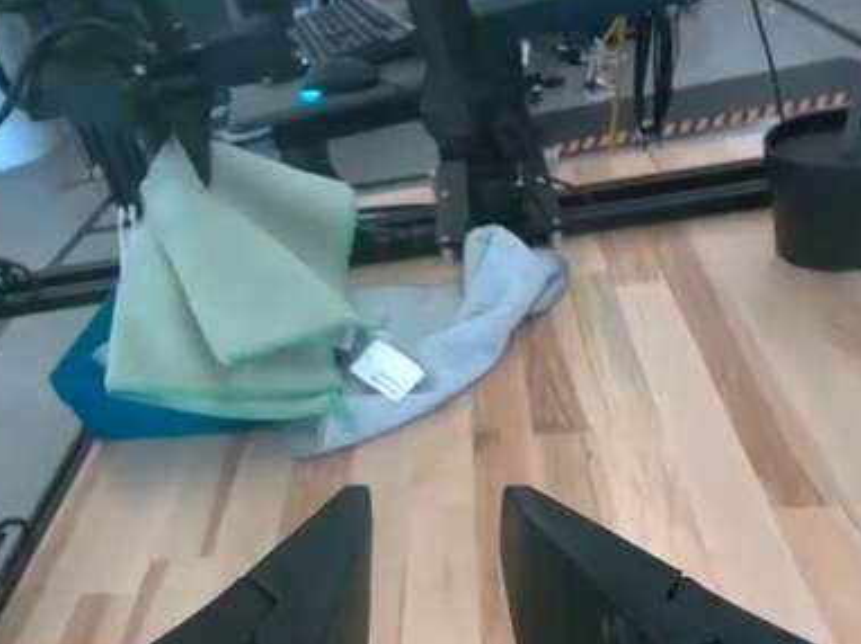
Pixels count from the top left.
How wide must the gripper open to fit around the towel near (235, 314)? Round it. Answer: about 17 centimeters
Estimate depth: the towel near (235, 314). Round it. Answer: about 51 centimeters
